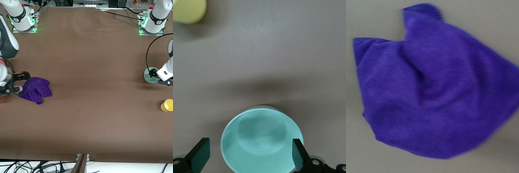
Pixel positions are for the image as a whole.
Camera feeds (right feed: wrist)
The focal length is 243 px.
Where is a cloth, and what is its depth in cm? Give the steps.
Pixel: (434, 97)
Edges: (358, 38), (490, 134)
Apparent span = sqrt((490 - 358)^2 + (134 - 38)^2) = 163 px
Real span ≈ 20.7 cm
Depth = focal length * real span / apparent span = 243 * 20.7 / 163 = 30.9 cm
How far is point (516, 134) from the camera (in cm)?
33.5
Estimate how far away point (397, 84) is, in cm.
27.3
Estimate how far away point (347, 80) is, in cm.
32.4
